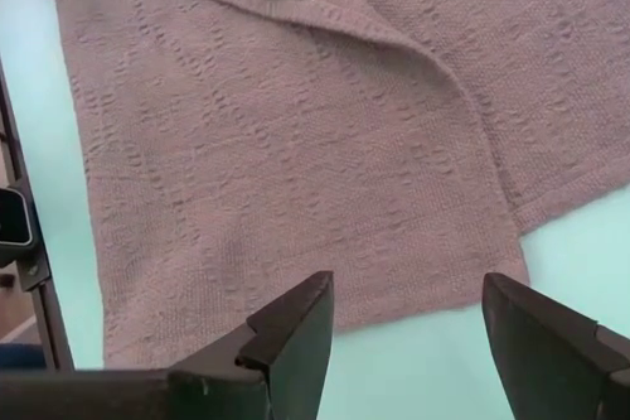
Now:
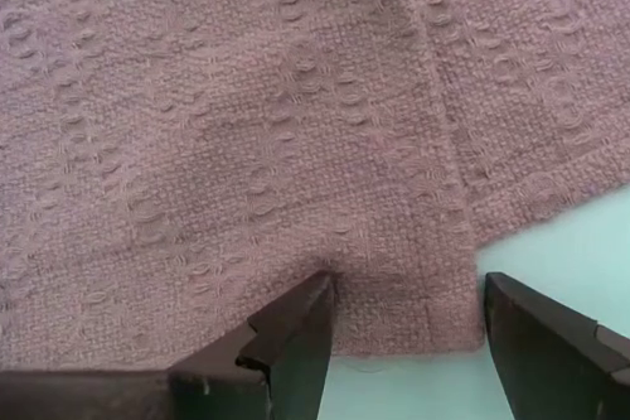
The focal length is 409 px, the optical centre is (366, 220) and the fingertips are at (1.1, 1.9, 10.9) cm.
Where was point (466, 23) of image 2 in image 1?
[503, 111]
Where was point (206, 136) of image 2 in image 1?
[364, 184]
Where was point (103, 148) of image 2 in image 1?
[308, 192]
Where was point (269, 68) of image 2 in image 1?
[396, 147]
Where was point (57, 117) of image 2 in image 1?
[282, 177]
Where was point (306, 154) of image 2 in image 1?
[418, 191]
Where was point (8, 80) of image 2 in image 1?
[256, 160]
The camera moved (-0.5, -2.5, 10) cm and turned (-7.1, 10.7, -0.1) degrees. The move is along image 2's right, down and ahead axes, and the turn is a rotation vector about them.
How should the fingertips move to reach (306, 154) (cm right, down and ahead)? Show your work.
Match in image 1: (418, 191)
Lens distortion: too large to triangulate
Depth ≈ 11.5 cm
Right of the camera = (x - centre x) · depth / focal length = (306 - 366) · 11.5 / 409 = -1.7 cm
Down from the camera = (y - centre y) · depth / focal length = (154 - 220) · 11.5 / 409 = -1.9 cm
Offset = (right, down, depth) - fingertips = (-1.7, -1.9, 11.5) - (1.1, 1.9, 10.9) = (-2.8, -3.8, 0.6) cm
Is that point where the fingertips would close? no
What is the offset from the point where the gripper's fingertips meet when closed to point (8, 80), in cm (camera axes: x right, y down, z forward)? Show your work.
Match in image 1: (256, 160)
Lens distortion: small
With the camera's turn undone = (256, 160) rotated by (7.1, -10.7, 0.1) degrees = (164, 100)
Disparity in x = 164 - 8 = 156 px
Pixels from centre = 164 - 366 = -202 px
Depth = (focal length · move right - pixels from centre · move ahead) / disparity = (409 · (-0.5) - (-202) · 10) / 156 = (-204.5 - (-2020)) / 156 = 1815.5 / 156 = 11.6 cm
Right of the camera ≈ -10.3 cm
Down from the camera ≈ -4.1 cm
Offset = (right, down, depth) - fingertips = (-10.3, -4.1, 11.6) - (1.1, 1.9, 10.9) = (-11.4, -6.0, 0.7) cm
Is that point where the fingertips would close? no
